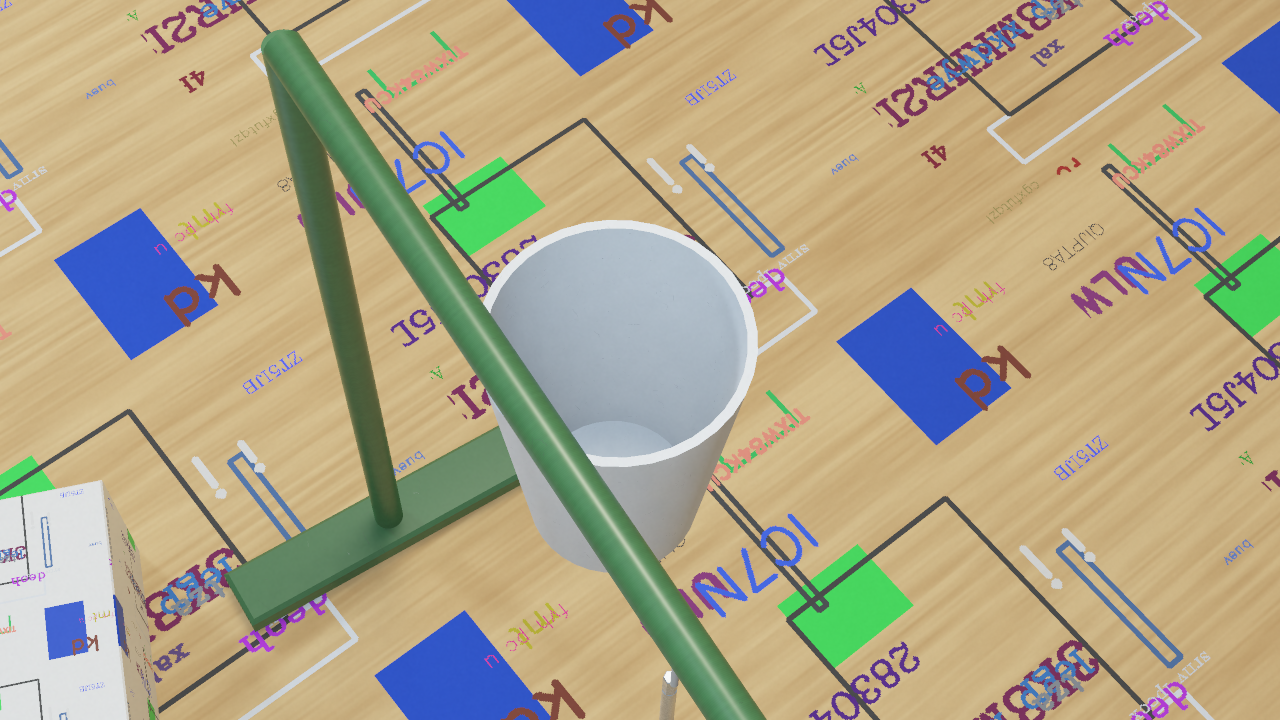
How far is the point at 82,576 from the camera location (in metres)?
0.84

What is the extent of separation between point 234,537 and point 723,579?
235 millimetres

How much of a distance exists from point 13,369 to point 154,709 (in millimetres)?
203

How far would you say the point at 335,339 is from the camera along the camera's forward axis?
0.77m

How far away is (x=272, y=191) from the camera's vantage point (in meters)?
1.03

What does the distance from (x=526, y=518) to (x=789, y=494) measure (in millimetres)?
129

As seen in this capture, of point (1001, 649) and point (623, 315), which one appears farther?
point (1001, 649)

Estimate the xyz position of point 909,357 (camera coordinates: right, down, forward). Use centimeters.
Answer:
(13.7, -0.1, 99.0)

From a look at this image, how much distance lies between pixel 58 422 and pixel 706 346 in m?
0.46

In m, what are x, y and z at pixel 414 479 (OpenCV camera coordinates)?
(-0.108, 0.057, 0.938)

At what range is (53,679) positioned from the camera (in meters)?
0.81

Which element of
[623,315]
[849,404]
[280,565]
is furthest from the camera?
[849,404]

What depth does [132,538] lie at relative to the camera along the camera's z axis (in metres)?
0.92

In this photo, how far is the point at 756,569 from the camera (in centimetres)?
93.3

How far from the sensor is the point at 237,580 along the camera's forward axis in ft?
2.99

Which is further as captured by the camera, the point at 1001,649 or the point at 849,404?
the point at 849,404

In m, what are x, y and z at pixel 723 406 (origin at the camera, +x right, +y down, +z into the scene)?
(0.026, 0.015, 0.611)

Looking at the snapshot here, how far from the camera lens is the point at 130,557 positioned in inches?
35.35

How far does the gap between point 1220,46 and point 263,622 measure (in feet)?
2.00

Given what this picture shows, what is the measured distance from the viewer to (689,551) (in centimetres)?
93.6

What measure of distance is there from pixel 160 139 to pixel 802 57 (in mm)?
351

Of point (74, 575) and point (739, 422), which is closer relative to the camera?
point (74, 575)

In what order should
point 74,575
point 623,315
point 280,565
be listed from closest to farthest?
point 623,315, point 74,575, point 280,565
